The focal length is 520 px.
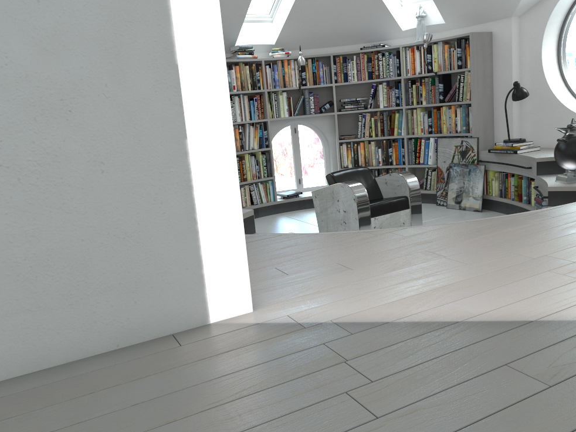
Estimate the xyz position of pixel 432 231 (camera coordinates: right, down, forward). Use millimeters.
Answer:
(754, 80, 2729)

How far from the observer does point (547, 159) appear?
5082mm

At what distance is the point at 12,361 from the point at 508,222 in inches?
93.1

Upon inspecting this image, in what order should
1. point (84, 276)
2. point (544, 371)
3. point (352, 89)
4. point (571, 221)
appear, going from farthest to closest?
point (352, 89) → point (571, 221) → point (84, 276) → point (544, 371)

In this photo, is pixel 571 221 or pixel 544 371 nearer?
pixel 544 371

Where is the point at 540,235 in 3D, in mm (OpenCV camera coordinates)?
(1197, 91, 2474)

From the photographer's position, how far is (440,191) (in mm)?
6584

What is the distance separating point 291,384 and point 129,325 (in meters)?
0.61

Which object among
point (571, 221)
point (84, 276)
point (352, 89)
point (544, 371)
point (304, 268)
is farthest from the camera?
point (352, 89)

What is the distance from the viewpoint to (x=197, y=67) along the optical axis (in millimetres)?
1645

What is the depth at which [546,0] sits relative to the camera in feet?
18.1

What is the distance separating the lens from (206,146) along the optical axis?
1.70 m

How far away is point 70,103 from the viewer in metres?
1.49

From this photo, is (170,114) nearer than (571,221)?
Yes

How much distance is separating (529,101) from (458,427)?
223 inches

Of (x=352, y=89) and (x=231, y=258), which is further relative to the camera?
(x=352, y=89)

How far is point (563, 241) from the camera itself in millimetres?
2349

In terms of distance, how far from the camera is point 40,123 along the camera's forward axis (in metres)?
1.47

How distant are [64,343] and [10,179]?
20.3 inches

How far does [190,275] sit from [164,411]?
1.74ft

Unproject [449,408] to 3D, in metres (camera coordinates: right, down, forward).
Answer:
(0.37, 0.44, 1.19)

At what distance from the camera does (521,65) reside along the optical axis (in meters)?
5.94

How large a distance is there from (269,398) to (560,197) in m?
4.04
